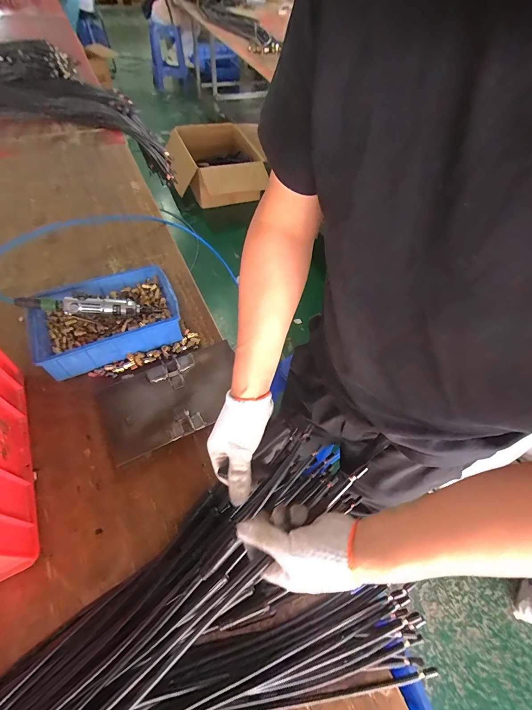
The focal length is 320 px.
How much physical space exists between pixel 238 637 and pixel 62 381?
571mm

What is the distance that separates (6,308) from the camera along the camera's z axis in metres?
0.765

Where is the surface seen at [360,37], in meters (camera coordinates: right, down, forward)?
(0.061, -0.207, 0.207)

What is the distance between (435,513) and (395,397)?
0.123 m

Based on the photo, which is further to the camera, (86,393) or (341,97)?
(86,393)

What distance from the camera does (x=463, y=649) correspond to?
1.073 metres

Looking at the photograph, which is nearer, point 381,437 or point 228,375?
point 381,437

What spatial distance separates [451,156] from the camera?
7.91 inches

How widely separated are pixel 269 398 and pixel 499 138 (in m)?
0.358

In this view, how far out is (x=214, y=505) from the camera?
51.4cm

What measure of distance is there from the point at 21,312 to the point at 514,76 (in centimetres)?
95.0

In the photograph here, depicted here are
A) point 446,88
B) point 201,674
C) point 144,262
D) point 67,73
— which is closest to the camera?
point 446,88

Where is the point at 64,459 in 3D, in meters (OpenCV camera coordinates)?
(-0.375, 0.195, 0.592)

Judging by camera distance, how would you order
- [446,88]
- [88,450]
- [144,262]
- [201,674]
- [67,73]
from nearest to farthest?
[446,88]
[201,674]
[88,450]
[144,262]
[67,73]

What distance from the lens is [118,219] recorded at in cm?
93.8

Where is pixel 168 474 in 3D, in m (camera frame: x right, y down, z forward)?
(-0.188, 0.230, 0.613)

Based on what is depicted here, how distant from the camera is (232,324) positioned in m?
1.791

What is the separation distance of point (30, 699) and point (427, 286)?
65.1cm

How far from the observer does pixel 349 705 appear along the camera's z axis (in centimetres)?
42.8

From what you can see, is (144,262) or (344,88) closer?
(344,88)

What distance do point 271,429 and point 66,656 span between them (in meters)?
0.399

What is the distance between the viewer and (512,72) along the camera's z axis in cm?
16.7

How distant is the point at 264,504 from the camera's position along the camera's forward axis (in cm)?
47.2
